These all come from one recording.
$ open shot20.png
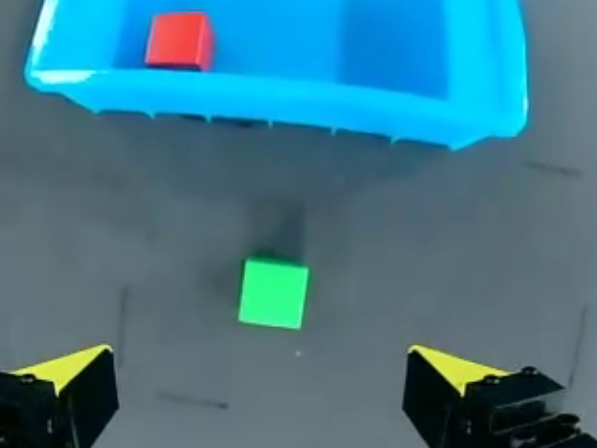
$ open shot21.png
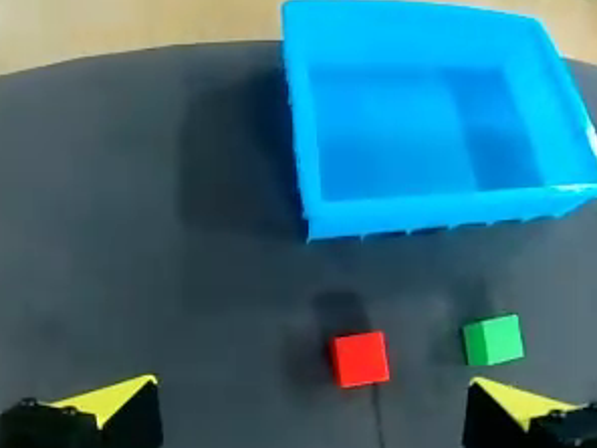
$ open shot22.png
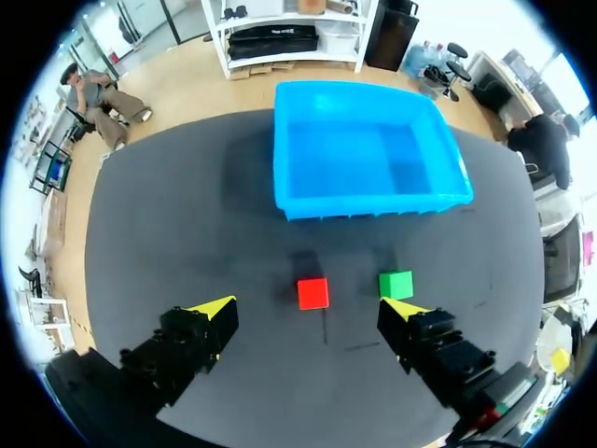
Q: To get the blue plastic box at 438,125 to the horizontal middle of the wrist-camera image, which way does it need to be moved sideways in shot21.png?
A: left
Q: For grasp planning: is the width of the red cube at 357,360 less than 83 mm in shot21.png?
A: yes
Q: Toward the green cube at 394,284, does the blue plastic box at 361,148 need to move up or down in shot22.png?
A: down
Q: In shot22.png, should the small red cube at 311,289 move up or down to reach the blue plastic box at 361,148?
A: up
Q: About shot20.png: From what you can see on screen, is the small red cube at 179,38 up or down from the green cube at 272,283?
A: up
